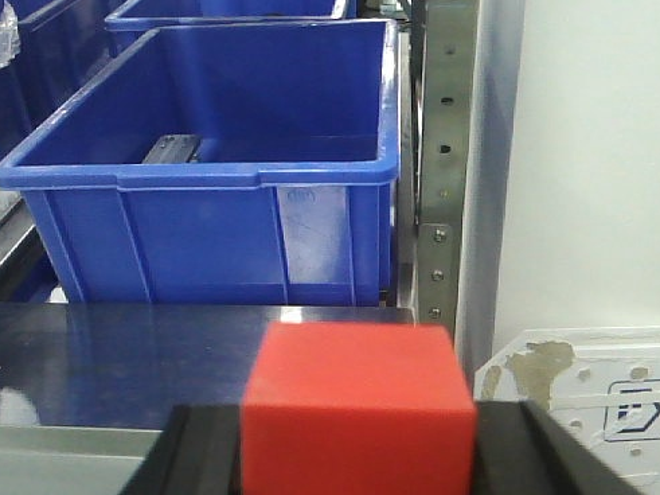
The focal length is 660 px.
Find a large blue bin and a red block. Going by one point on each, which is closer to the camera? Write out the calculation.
Large blue bin: at (277, 219), depth ≈ 57.5 cm
Red block: at (360, 414), depth ≈ 8.7 cm
Compare the depths: 8.7 < 57.5
Closer: red block
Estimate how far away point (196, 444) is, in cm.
10.0
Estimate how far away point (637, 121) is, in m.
0.72
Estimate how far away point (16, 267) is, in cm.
71.9
